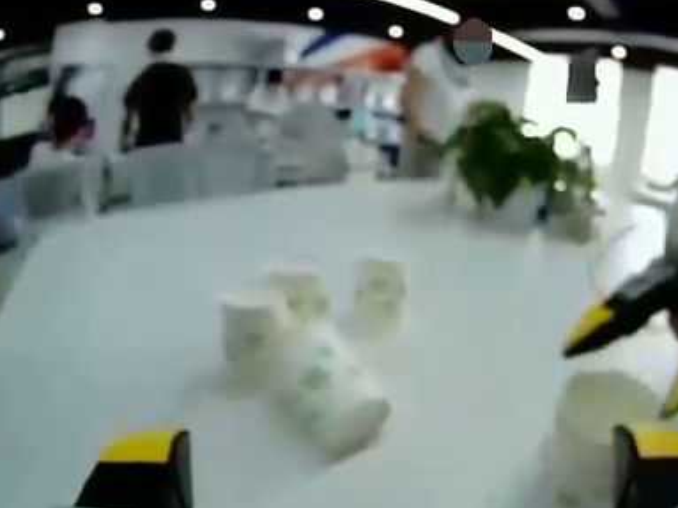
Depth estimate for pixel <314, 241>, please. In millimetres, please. About 697 mm
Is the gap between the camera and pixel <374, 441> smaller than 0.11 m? Nope
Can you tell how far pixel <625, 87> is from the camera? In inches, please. About 148.7 in
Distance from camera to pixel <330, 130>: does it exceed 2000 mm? Yep
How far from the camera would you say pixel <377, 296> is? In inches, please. About 15.7 in
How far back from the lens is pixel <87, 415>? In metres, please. About 0.251 m
